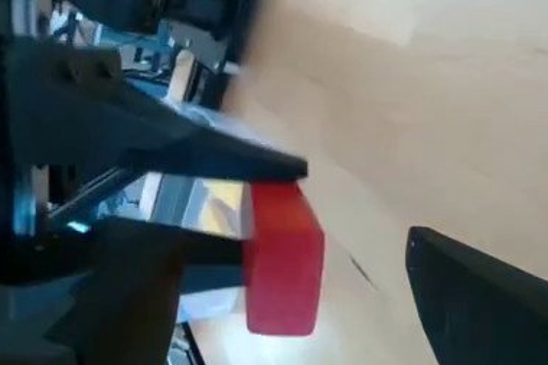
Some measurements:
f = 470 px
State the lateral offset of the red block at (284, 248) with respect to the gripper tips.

0.5 centimetres left

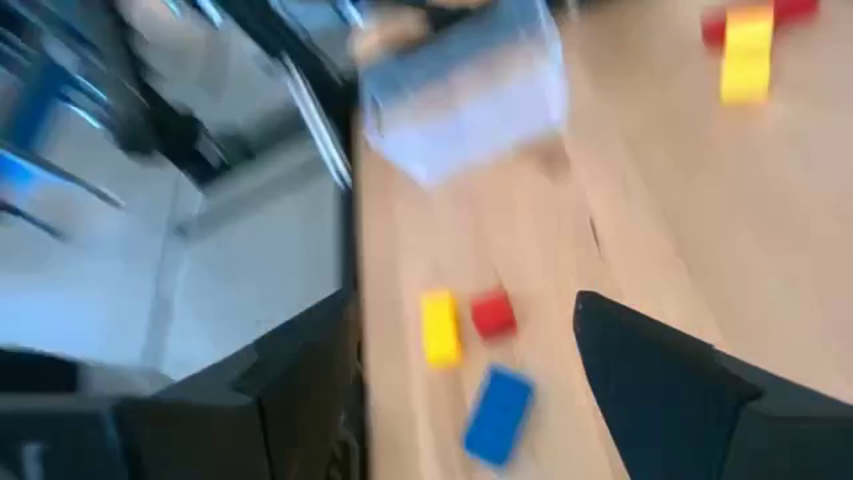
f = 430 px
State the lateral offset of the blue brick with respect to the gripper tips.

4.2 centimetres right

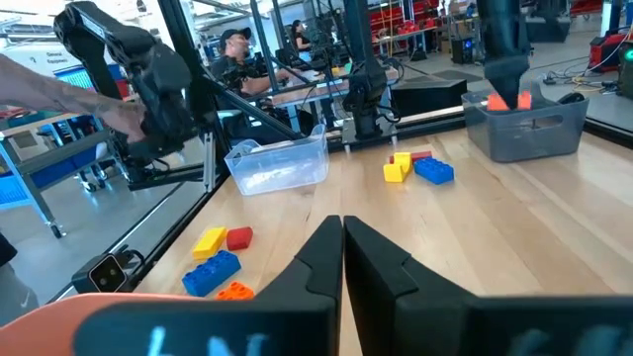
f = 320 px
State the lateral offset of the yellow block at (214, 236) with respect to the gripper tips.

16.0 centimetres left

